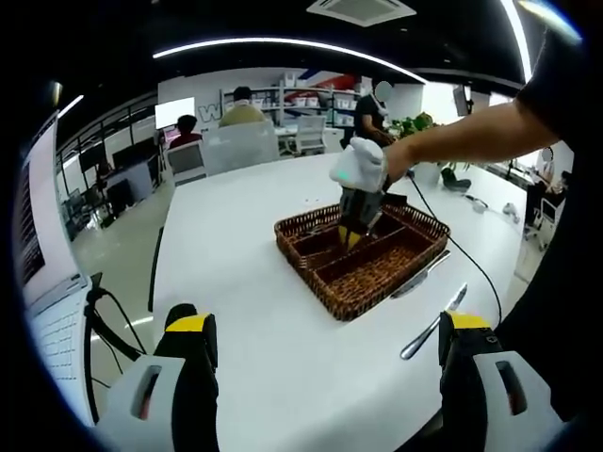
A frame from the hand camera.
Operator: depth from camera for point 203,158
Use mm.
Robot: 929mm, roughly.
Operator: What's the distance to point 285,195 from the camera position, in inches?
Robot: The depth is 26.6in.
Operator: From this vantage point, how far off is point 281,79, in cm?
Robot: It's 383.9cm away.
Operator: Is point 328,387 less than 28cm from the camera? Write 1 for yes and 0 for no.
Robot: 1
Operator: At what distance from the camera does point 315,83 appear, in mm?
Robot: About 4192mm from the camera.
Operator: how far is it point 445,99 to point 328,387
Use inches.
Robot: About 241.1in apart.
